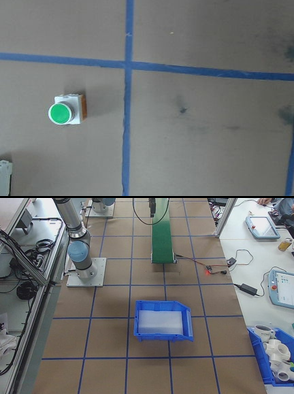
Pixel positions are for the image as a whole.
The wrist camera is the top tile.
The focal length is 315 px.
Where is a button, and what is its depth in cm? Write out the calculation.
Location: (66, 112)
Edge pixels: (48, 113), (71, 113)
Span in pixels = 71 - 48 = 23 px
Physical span ≈ 2.8 cm
Depth = focal length * physical span / span in pixels = 315 * 2.8 / 23 = 38.3 cm
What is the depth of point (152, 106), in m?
0.44
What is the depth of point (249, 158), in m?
0.46
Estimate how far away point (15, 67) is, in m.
0.43
